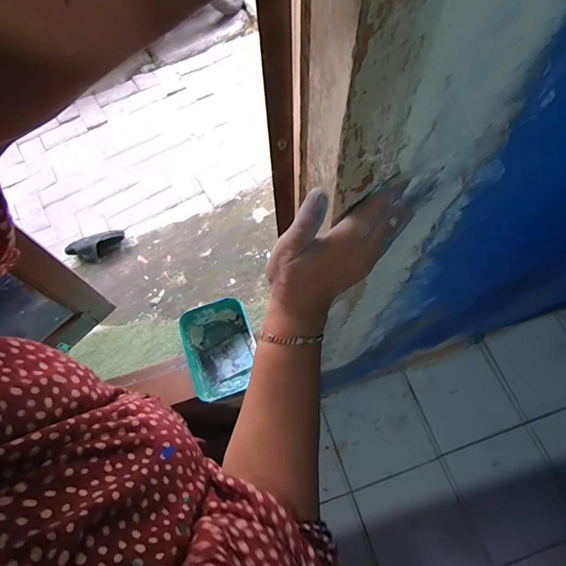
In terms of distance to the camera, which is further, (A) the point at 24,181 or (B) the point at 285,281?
(A) the point at 24,181

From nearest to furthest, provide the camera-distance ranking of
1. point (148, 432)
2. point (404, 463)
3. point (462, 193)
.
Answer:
point (148, 432), point (462, 193), point (404, 463)

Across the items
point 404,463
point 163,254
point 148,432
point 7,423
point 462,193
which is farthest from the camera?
point 163,254

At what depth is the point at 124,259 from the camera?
5.074ft

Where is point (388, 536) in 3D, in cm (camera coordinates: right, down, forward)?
(30.9, 74.1, 108.8)

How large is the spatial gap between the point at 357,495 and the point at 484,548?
1.326 feet

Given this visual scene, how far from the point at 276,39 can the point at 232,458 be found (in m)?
0.36

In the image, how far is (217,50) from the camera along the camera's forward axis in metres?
2.12

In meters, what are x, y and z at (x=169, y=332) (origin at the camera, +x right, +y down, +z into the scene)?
(-0.417, 0.181, 1.364)

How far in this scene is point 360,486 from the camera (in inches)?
45.08

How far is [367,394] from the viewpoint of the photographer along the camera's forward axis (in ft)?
4.09

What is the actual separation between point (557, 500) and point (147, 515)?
142.7 centimetres

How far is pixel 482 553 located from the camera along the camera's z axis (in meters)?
1.10

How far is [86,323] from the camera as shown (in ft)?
2.79

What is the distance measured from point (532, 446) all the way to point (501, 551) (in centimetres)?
32.2

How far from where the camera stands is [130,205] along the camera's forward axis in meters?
1.66

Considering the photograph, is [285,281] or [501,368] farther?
[501,368]

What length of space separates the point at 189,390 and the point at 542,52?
0.79m

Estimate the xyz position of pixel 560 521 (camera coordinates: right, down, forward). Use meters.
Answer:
(0.834, 0.715, 1.116)

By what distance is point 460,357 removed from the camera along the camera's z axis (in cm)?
129.8

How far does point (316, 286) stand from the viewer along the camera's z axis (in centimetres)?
31.1

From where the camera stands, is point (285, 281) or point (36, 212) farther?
point (36, 212)

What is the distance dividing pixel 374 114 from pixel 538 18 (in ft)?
0.31
